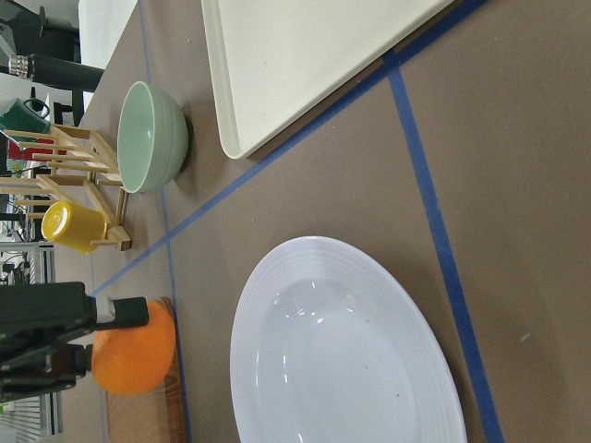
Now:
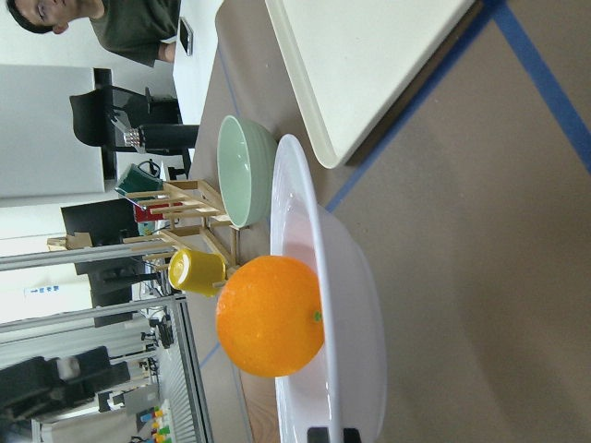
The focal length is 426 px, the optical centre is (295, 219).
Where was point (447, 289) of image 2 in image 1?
hidden
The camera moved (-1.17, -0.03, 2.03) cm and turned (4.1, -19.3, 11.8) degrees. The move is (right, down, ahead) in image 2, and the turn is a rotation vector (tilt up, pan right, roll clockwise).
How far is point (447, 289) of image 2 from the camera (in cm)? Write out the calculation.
Same point in image 1: hidden, so can't triangulate
Depth: about 31.8 cm
